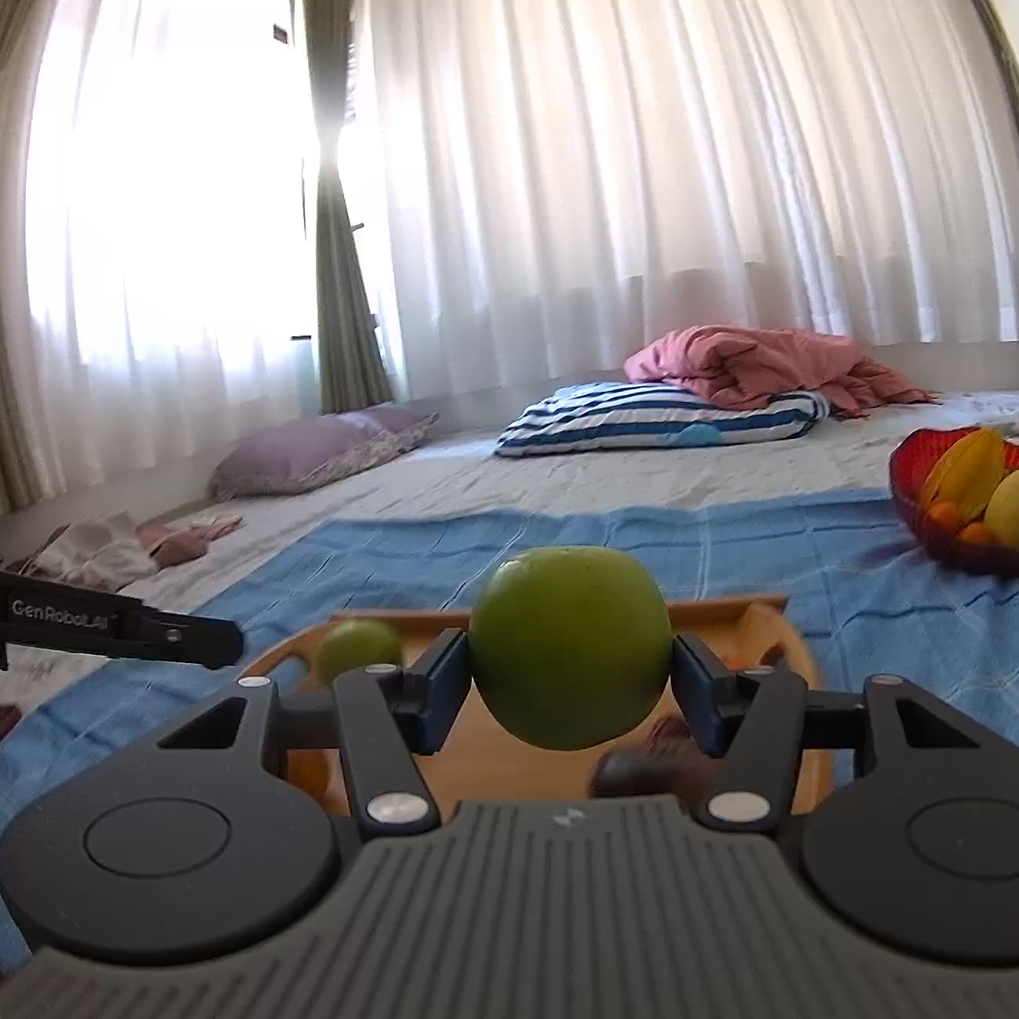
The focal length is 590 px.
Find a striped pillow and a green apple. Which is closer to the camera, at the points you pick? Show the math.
Striped pillow: at (657, 416), depth ~ 117.4 cm
Green apple: at (571, 647), depth ~ 12.2 cm
Comparison: 12.2 < 117.4
Answer: green apple
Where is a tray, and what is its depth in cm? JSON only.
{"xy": [766, 612], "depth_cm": 37.2}
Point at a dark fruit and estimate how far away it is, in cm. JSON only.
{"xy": [633, 773], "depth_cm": 20.9}
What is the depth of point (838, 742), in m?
0.08
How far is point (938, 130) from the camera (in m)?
1.25
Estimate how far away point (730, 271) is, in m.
1.56
